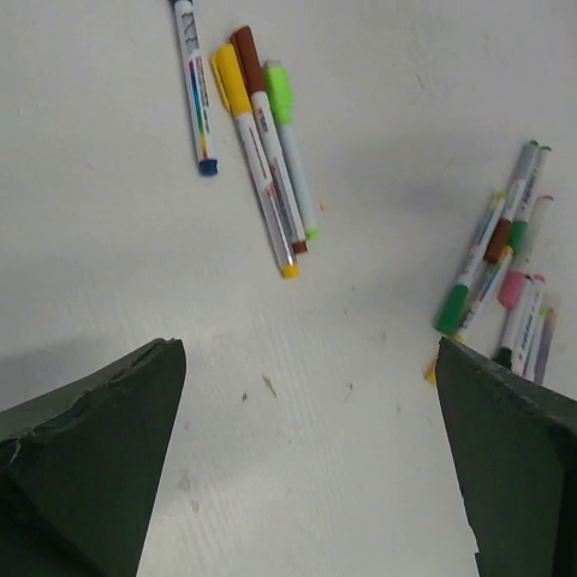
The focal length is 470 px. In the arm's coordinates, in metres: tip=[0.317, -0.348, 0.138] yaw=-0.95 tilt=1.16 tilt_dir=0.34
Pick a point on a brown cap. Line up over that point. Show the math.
Brown cap: pixel (243, 42)
Spot straight below the gripper: (189, 364)
Gap right in the image ≈ 0.016 m
Gap up in the image ≈ 0.189 m
Image right, in the arm's axes = (cos(yaw), sin(yaw)) = (cos(-0.95), sin(-0.95)) = (0.582, -0.813)
Image up, in the arm's axes = (-sin(yaw), cos(yaw)) = (0.813, 0.582)
Move = gap right * image right + gap up * image up = 0.016 * (0.582, -0.813) + 0.189 * (0.813, 0.582) = (0.163, 0.097) m
Goal = tip + move = (0.317, -0.348) + (0.163, 0.097) = (0.480, -0.251) m
Length of the move = sqrt(0.163^2 + 0.097^2) = 0.190 m
Already lined up (within 0.02 m)? 0.190 >= 0.02, so no
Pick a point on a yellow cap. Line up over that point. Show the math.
Yellow cap: pixel (225, 63)
Spot straight below the gripper: (189, 364)
Gap right in the image ≈ 0.006 m
Gap up in the image ≈ 0.172 m
Image right, in the arm's axes = (cos(yaw), sin(yaw)) = (cos(-0.95), sin(-0.95)) = (0.582, -0.813)
Image up, in the arm's axes = (-sin(yaw), cos(yaw)) = (0.813, 0.582)
Move = gap right * image right + gap up * image up = 0.006 * (0.582, -0.813) + 0.172 * (0.813, 0.582) = (0.143, 0.095) m
Goal = tip + move = (0.317, -0.348) + (0.143, 0.095) = (0.460, -0.253) m
Length of the move = sqrt(0.143^2 + 0.095^2) = 0.172 m
Already lined up (within 0.02 m)? 0.172 >= 0.02, so no
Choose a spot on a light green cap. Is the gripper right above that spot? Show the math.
Light green cap: pixel (275, 75)
Spot straight below the gripper: (189, 364)
Gap right in the image ≈ 0.037 m
Gap up in the image ≈ 0.174 m
Image right, in the arm's axes = (cos(yaw), sin(yaw)) = (cos(-0.95), sin(-0.95)) = (0.582, -0.813)
Image up, in the arm's axes = (-sin(yaw), cos(yaw)) = (0.813, 0.582)
Move = gap right * image right + gap up * image up = 0.037 * (0.582, -0.813) + 0.174 * (0.813, 0.582) = (0.163, 0.071) m
Goal = tip + move = (0.317, -0.348) + (0.163, 0.071) = (0.480, -0.277) m
Length of the move = sqrt(0.163^2 + 0.071^2) = 0.178 m
Lined up (within 0.02 m)? 0.178 >= 0.02, so no
